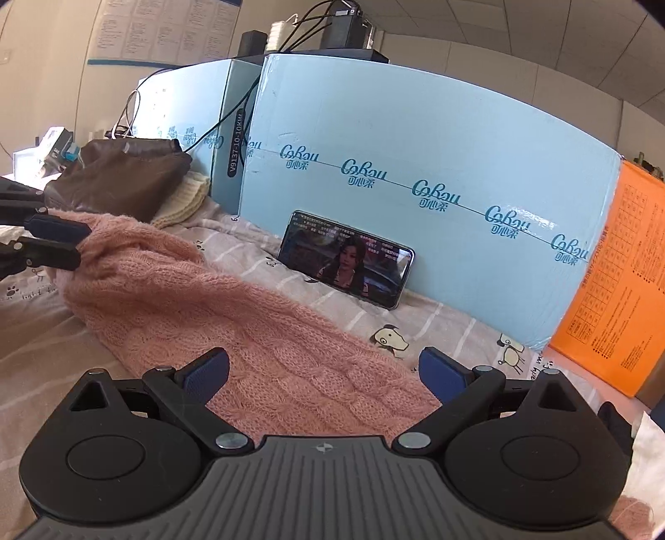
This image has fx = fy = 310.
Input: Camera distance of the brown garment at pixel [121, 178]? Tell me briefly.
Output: Close to 38.2 centimetres.
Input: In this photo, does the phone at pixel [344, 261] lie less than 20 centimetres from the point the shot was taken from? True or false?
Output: false
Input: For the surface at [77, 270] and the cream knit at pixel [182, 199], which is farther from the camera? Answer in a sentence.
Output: The cream knit at pixel [182, 199] is further.
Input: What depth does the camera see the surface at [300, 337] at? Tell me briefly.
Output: Looks like 16.7 centimetres.
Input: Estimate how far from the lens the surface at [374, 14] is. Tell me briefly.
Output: About 276.9 centimetres from the camera.
